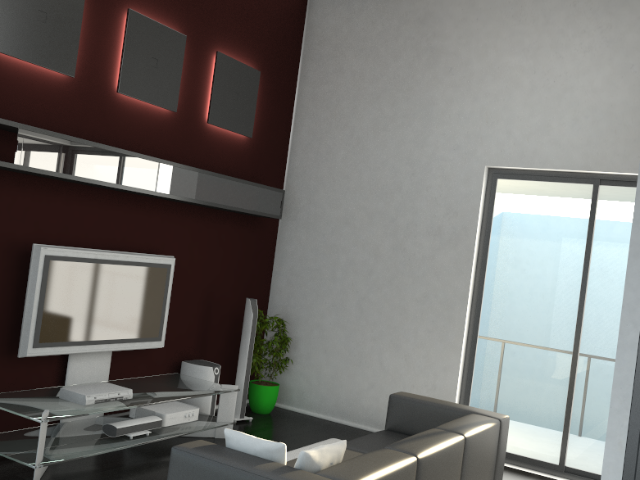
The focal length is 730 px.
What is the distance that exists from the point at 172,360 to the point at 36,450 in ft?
6.41

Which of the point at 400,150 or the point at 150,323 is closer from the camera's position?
the point at 150,323

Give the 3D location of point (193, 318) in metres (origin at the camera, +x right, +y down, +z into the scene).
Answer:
(-1.20, 0.74, 6.93)

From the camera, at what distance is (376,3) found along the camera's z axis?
298 inches

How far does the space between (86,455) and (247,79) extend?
3885 millimetres

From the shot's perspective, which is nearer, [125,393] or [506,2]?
[125,393]

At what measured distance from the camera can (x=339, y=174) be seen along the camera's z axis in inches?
300

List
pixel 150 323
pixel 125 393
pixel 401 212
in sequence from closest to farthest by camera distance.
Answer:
1. pixel 125 393
2. pixel 150 323
3. pixel 401 212

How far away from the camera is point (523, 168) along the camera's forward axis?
6659mm

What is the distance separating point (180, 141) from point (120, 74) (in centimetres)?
91

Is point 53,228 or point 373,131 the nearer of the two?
point 53,228

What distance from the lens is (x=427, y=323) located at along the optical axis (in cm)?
699

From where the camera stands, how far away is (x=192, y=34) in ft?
21.4

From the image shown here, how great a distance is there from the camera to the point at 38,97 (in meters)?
5.26

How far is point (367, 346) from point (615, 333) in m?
2.35

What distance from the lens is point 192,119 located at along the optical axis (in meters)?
6.63

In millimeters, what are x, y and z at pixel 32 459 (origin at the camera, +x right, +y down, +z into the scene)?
(-1847, 1408, 4699)

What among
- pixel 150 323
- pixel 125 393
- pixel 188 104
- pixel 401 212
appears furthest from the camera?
pixel 401 212

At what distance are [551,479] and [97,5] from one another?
5.39 metres

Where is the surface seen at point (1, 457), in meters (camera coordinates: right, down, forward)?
(-2.21, 1.51, 5.08)

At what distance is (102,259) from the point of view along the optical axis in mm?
5656

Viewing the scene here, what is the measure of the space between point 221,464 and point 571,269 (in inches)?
163

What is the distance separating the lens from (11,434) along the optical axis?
5.17 meters
